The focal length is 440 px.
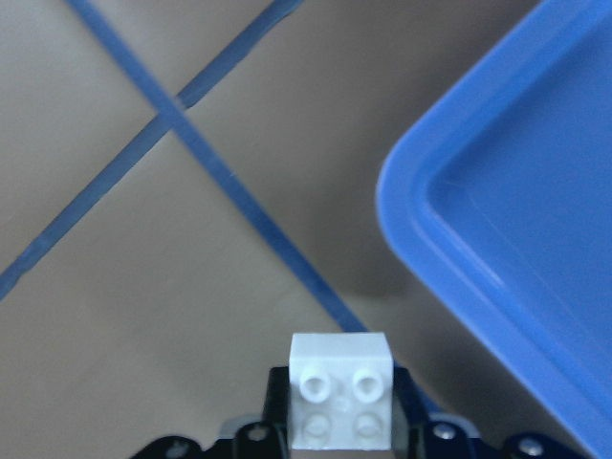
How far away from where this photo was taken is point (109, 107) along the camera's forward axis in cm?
23.4

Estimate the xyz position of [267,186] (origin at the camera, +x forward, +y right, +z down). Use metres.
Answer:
(0.229, -0.021, -0.023)

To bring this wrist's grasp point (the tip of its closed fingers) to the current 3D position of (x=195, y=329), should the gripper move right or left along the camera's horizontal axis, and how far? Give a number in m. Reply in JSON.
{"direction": "left", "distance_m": 0.074}

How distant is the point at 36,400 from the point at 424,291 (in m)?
0.230

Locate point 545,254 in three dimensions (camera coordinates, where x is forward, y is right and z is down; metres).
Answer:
(0.216, 0.116, 0.011)

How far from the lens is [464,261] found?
21.8 centimetres

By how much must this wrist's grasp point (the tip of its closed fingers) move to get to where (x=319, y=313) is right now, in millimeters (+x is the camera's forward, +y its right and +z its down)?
(73, -6, -14)

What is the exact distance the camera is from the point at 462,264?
217mm

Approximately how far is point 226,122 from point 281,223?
5.9 cm

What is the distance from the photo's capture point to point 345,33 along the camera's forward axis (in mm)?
216

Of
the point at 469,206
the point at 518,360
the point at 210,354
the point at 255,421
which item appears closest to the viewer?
the point at 255,421

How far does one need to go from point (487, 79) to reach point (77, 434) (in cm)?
28.5

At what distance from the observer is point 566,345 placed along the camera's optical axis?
0.219 m

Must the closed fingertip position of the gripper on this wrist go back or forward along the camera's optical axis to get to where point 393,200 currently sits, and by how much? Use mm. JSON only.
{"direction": "forward", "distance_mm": 31}

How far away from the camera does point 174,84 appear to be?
229 mm

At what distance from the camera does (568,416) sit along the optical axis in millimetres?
193

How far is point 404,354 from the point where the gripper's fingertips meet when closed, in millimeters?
80

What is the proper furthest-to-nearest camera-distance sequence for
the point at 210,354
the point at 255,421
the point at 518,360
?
the point at 210,354
the point at 518,360
the point at 255,421

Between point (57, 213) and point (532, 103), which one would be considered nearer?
point (532, 103)

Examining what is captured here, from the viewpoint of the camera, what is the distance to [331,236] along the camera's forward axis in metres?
0.228

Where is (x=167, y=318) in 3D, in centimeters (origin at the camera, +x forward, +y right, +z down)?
(24.3, -7.7, 4.8)

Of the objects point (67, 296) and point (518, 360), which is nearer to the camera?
point (518, 360)

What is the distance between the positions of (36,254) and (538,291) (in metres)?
0.268

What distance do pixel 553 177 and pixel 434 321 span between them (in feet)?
0.297

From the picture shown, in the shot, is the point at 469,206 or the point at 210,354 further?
the point at 210,354

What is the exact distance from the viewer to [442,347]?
228 mm

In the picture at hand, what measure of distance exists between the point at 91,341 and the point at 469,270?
0.209 meters
